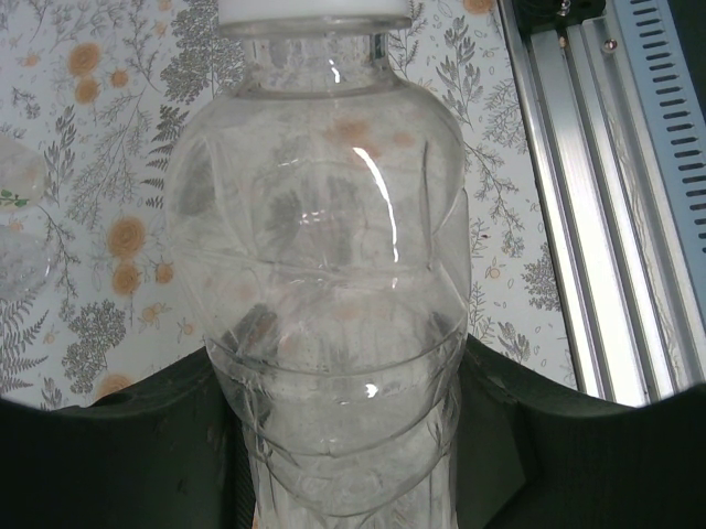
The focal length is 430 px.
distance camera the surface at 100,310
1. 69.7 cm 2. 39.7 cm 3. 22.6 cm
2

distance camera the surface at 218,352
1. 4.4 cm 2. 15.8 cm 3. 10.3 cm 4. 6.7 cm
3

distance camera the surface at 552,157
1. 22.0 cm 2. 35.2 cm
2

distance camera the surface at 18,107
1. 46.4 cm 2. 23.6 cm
1

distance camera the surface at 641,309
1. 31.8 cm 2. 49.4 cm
1

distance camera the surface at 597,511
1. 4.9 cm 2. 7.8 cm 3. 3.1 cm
1

